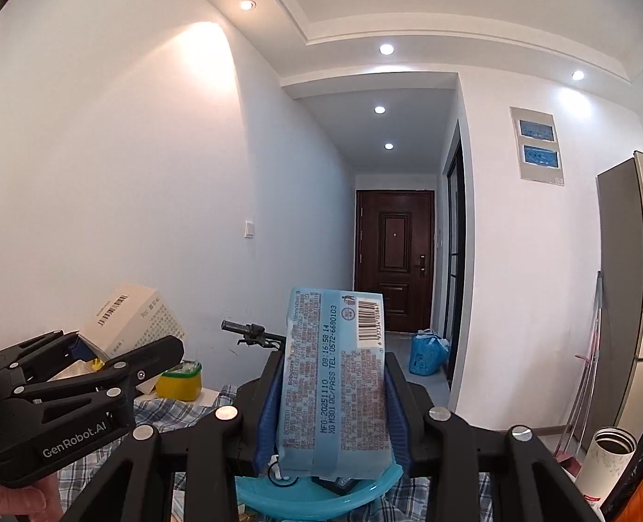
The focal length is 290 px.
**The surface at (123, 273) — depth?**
81.1cm.

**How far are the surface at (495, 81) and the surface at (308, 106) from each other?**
I'd say 153.9cm.

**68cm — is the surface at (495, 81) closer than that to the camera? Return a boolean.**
False

